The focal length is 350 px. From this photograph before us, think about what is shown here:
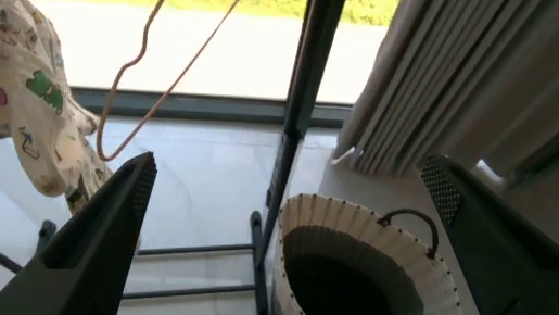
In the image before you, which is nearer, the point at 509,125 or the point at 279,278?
the point at 279,278

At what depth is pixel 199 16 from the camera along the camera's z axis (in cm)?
113.3

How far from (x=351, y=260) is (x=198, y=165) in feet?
2.034

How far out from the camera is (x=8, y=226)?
3.398ft

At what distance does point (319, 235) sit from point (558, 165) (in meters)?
0.945

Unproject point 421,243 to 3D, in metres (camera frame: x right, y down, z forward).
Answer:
(0.335, 0.204, 0.834)

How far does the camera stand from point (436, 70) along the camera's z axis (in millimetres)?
1065

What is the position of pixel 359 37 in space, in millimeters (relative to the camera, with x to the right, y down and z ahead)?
(272, -407, 1220)

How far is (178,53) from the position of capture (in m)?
1.229

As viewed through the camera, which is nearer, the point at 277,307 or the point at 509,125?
the point at 277,307

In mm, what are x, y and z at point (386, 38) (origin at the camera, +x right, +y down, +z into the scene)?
(315, -349, 1058)

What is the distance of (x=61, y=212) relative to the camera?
109.0 centimetres

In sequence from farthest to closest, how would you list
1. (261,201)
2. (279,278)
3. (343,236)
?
(261,201) → (343,236) → (279,278)

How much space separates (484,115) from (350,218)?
0.701m

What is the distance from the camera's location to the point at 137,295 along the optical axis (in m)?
1.011

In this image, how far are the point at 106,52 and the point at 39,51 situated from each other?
89.5 centimetres

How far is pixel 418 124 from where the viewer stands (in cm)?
123.7

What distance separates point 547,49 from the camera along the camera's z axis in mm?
1085

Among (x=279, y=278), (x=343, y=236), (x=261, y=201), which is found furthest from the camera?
(x=261, y=201)

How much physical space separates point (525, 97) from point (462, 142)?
24.6 cm

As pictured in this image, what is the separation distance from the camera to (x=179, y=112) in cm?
130.4

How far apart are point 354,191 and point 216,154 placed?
535 mm

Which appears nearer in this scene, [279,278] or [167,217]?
[279,278]
